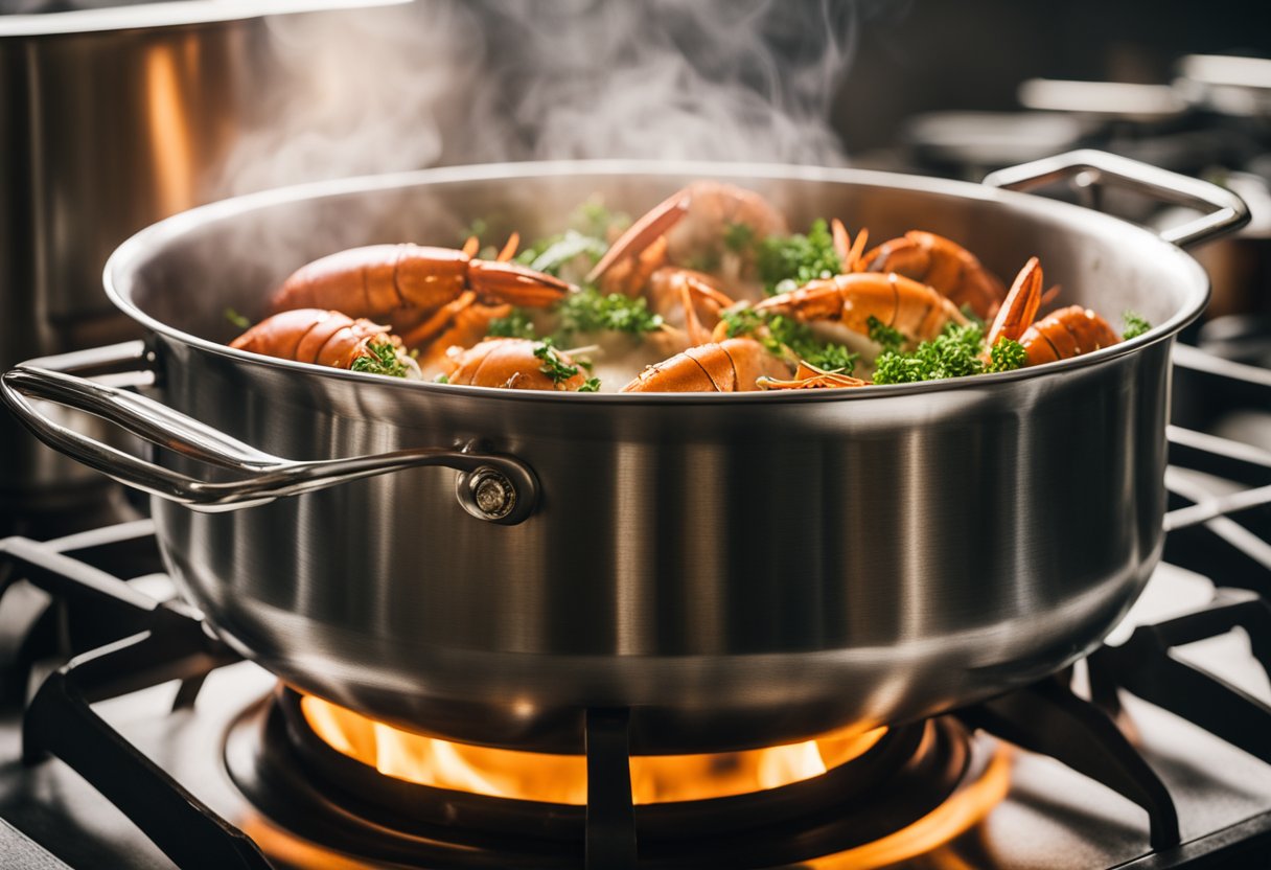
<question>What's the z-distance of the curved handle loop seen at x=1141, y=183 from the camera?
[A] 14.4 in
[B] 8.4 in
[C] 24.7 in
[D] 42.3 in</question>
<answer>C</answer>
